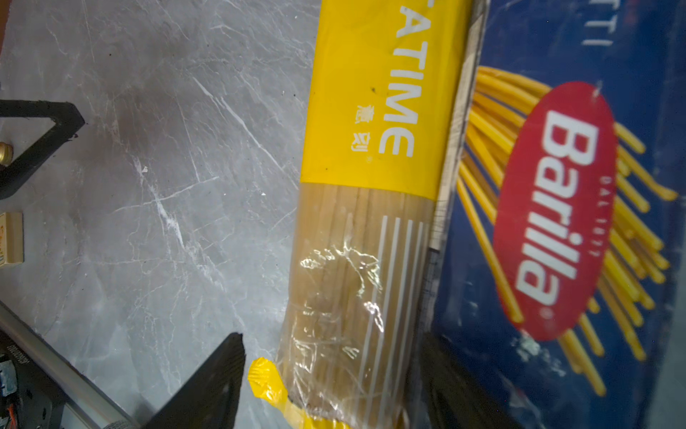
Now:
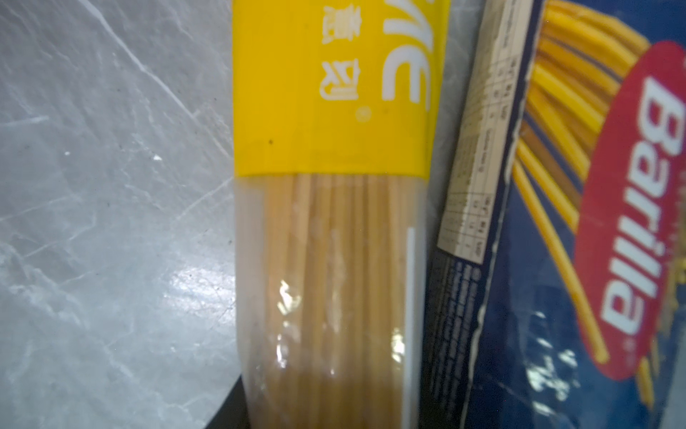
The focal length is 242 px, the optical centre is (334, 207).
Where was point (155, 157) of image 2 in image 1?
[262, 193]
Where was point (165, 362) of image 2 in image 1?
[261, 320]
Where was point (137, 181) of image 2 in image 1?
[253, 208]
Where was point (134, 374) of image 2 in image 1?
[245, 324]
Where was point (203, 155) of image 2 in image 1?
[286, 191]
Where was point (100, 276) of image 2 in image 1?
[233, 262]
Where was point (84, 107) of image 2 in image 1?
[233, 169]
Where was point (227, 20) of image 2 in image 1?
[301, 112]
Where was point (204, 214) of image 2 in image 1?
[285, 226]
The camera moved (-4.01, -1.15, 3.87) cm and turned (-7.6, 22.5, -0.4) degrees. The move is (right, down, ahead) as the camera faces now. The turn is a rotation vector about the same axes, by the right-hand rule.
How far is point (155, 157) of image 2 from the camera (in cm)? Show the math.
Same point in image 1: (262, 193)
Lens distortion: small
Corrected for the turn = (262, 193) rotated by (7.6, -22.5, 0.4) degrees = (135, 152)
Disparity in x = 135 - 155 = -20 px
Pixels from centre = 135 - 334 = -199 px
Depth = (focal length * move right - pixels from centre * move ahead) / disparity = (242 * (-4.01) - (-199) * 3.87) / (-20) = (-970.42 - (-770.13)) / (-20) = -200.29 / (-20) = 10.0 cm
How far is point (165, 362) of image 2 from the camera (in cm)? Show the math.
Same point in image 1: (261, 320)
Lens distortion: small, but non-square pixels can throw off triangulation
Estimated depth ≈ 10.5 cm
